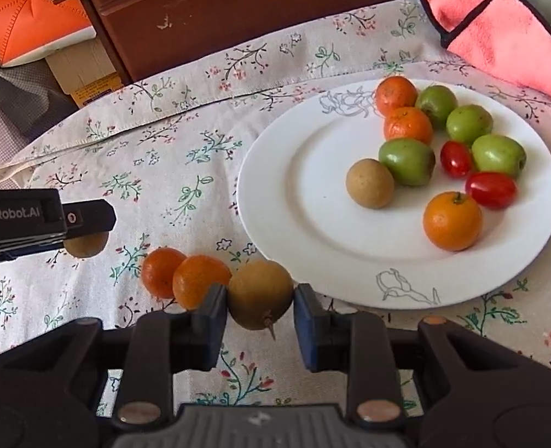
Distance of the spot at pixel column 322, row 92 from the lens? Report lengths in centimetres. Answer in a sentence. Looking through the camera, the spot at pixel column 322, row 92 is about 31.3 centimeters away.
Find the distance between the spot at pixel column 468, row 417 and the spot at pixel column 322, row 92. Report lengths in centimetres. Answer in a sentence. The estimated distance from the spot at pixel column 322, row 92 to the spot at pixel column 468, row 417 is 29.2 centimeters.
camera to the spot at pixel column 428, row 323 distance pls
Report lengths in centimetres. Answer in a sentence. The distance between the lens and the spot at pixel column 428, row 323 is 9.0 centimeters.
